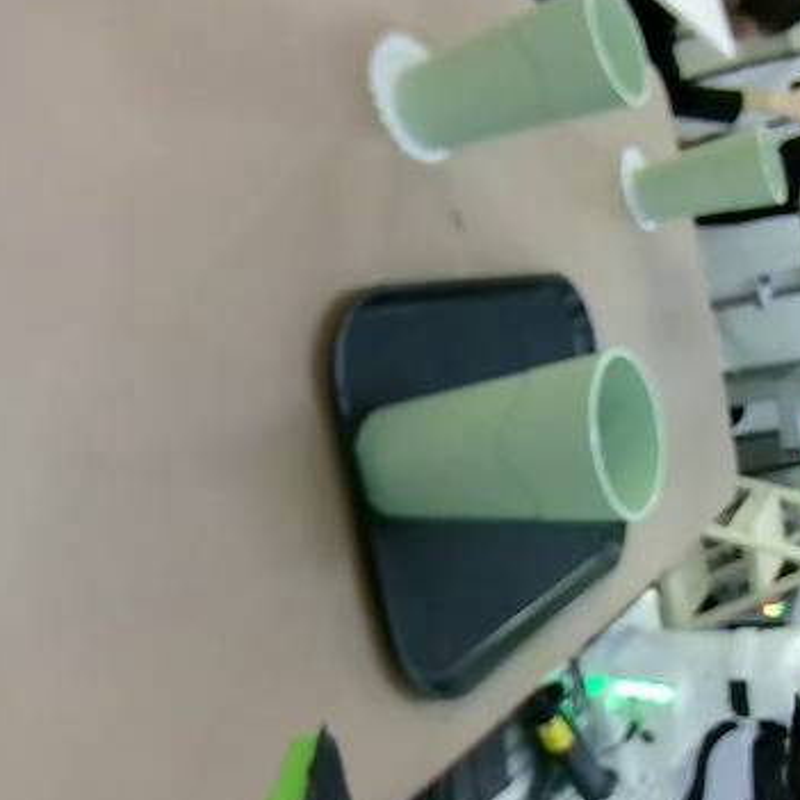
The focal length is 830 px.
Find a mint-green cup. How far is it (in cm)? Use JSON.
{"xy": [561, 438], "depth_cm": 38.9}
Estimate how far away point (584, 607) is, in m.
0.696
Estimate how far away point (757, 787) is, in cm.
247.1
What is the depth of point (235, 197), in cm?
41.7
